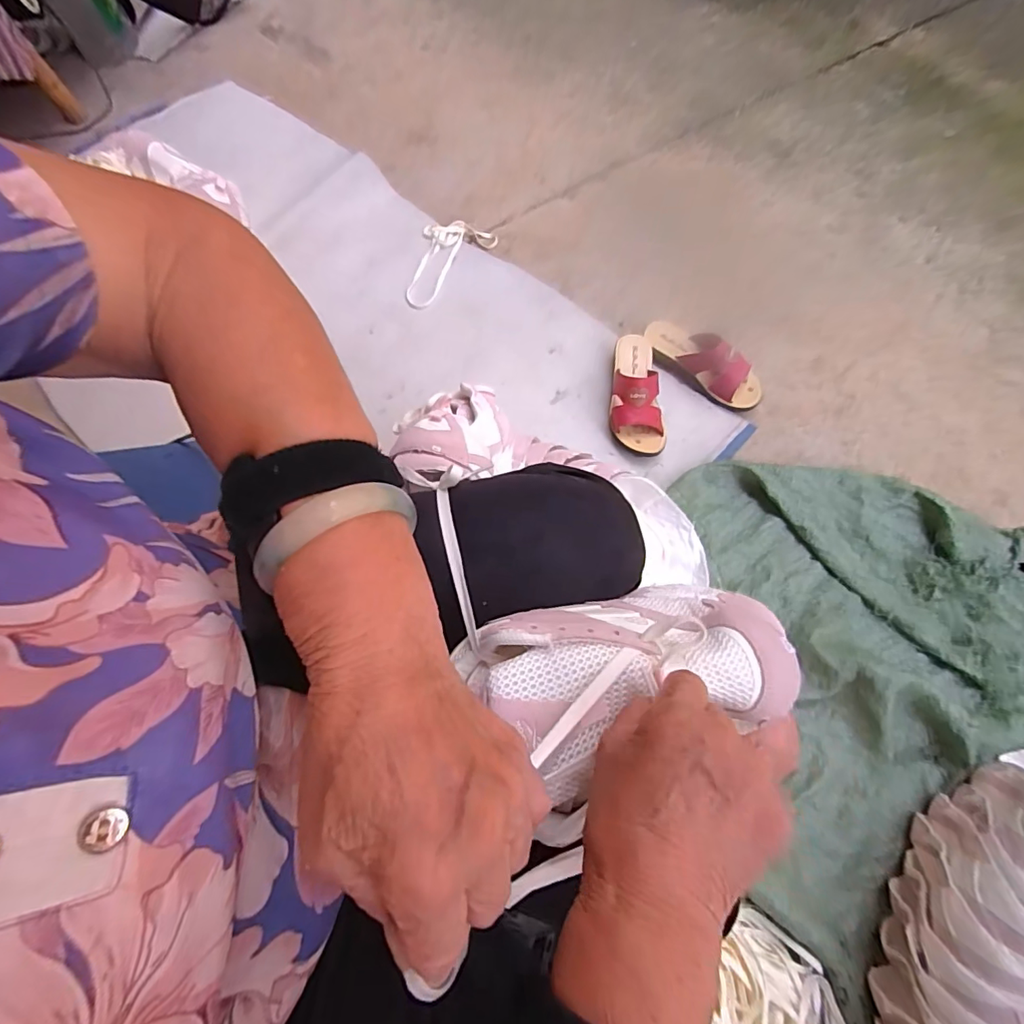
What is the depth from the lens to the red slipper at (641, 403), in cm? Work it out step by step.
Edge pixels: (625, 334), (640, 455)
True span across the view ≈ 20.4 cm
Span in the image = sqrt((640 - 625)^2 + (455 - 334)^2) = 122 px
Focal length ≈ 500 px
Depth = focal length * true span / span in the image = 500 * 20.4 / 122 = 83.6 cm
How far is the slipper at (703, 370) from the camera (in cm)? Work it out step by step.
Edge pixels: (655, 321), (759, 402)
True span across the view ≈ 23.1 cm
Span in the image = sqrt((759 - 655)^2 + (402 - 321)^2) = 132 px
Depth = focal length * true span / span in the image = 500 * 23.1 / 132 = 87.5 cm
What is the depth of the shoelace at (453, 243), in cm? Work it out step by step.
Edge pixels: (410, 307), (491, 233)
True span across the view ≈ 22.5 cm
Span in the image = sqrt((491 - 410)^2 + (307 - 233)^2) = 110 px
Depth = focal length * true span / span in the image = 500 * 22.5 / 110 = 102.3 cm
